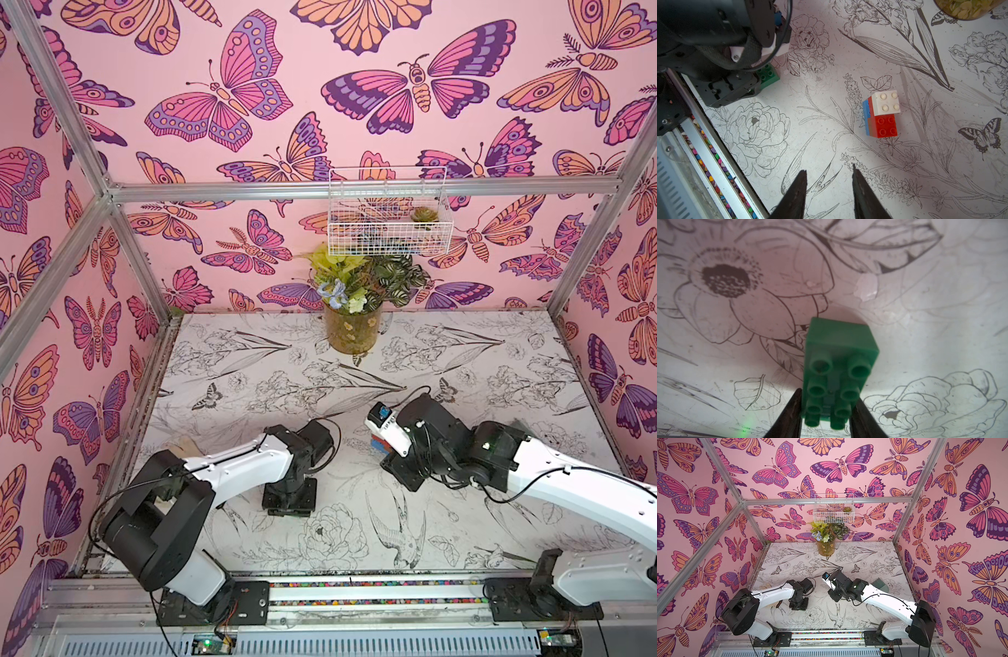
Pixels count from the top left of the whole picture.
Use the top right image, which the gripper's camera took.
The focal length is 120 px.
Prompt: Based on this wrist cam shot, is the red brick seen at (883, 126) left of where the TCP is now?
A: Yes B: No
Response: B

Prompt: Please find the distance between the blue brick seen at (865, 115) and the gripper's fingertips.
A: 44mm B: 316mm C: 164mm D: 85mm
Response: C

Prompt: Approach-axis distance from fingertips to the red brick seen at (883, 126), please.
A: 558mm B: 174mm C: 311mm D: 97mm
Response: D

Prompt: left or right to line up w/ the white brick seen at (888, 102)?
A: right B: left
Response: A

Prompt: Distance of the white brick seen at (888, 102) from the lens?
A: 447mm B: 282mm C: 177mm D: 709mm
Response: C

